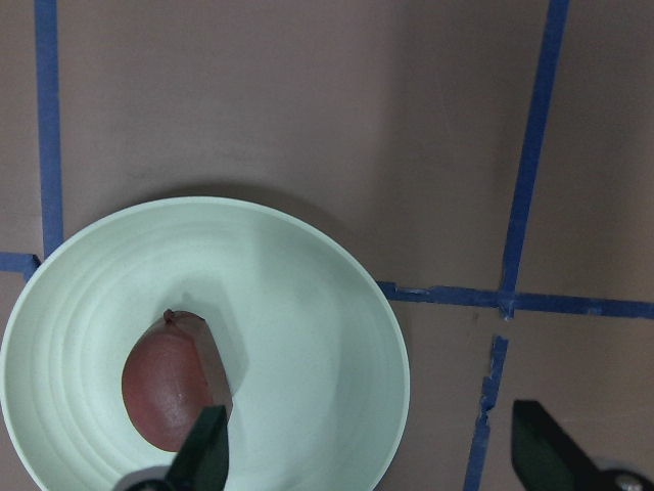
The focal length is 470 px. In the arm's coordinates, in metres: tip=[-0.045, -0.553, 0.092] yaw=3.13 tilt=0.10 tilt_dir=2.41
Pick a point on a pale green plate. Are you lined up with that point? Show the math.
Pale green plate: at (305, 329)
Where the gripper would land: (341, 326)
Error right in the image ≈ -0.020 m
Error up in the image ≈ -0.003 m
Image right, in the arm's axes = (cos(yaw), sin(yaw)) = (cos(3.13), sin(3.13)) = (-1.000, 0.012)
Image up, in the arm's axes = (-sin(yaw), cos(yaw)) = (-0.012, -1.000)
Move = error right * image right + error up * image up = -0.020 * (-1.000, 0.012) + (-0.003) * (-0.012, -1.000) = (0.020, 0.003) m
Target = tip + move = (-0.045, -0.553) + (0.020, 0.003) = (-0.025, -0.550) m
Length of the move = sqrt(0.020^2 + 0.003^2) = 0.02022 m
Lined up (within 0.02 m)? 0.02022 >= 0.02, so no
